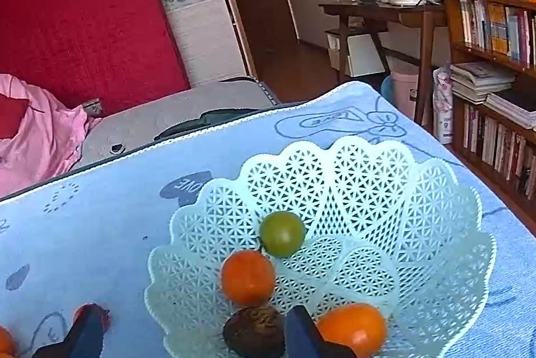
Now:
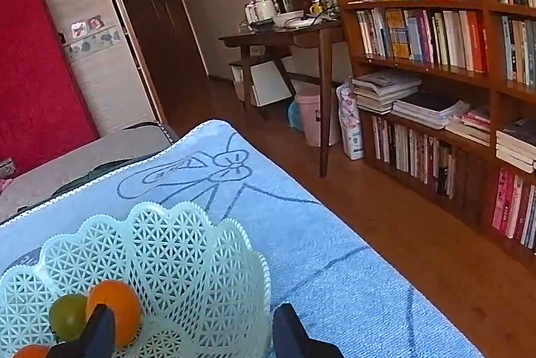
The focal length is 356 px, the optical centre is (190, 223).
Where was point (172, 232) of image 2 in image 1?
[373, 165]
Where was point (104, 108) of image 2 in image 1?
[196, 59]
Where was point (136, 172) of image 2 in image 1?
[290, 117]
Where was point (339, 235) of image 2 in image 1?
[486, 194]
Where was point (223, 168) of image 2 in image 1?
[378, 124]
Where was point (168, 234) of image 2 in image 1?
[368, 167]
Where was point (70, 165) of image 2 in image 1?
[164, 110]
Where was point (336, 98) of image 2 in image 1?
[432, 80]
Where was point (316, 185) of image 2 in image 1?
hidden
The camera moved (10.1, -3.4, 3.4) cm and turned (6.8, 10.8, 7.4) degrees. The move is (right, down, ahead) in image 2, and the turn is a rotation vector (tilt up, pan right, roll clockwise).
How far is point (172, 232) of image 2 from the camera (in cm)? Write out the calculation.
Same point in image 1: (373, 165)
Lens distortion: too large to triangulate
Depth by eye ≈ 24.1 cm
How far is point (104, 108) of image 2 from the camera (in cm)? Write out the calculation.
Same point in image 1: (196, 59)
Lens distortion: too large to triangulate
Depth by eye ≈ 313.1 cm
